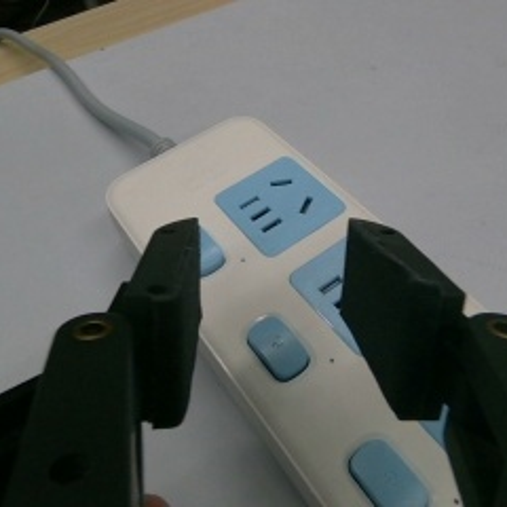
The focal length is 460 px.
[request] To get the power strip onto the blue button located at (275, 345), is the required image direction down or up?
[reply] down
[request] Is the blue button wider than 3 centimetres across? Reply YES or NO.
[reply] NO
